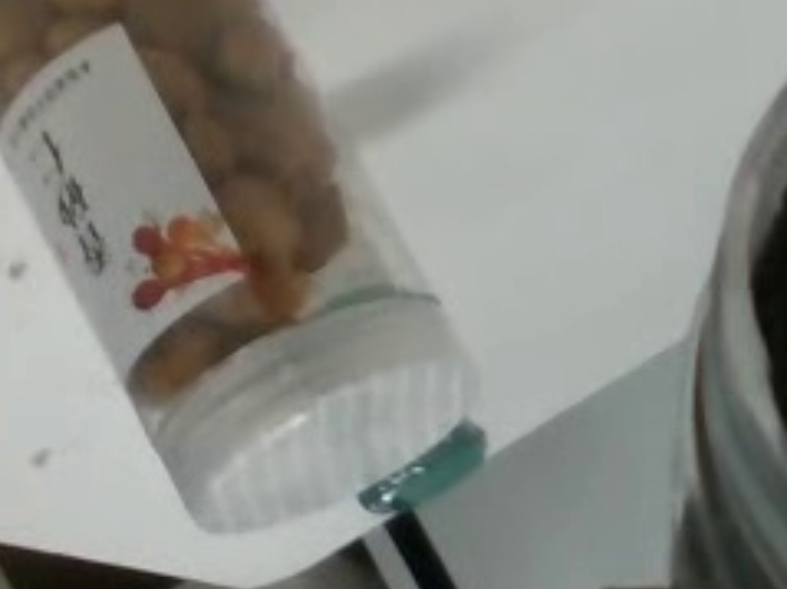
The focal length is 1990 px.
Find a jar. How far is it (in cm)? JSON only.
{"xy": [265, 317], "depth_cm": 38.0}
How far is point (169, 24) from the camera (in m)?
0.40
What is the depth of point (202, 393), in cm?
38.1
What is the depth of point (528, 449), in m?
1.11
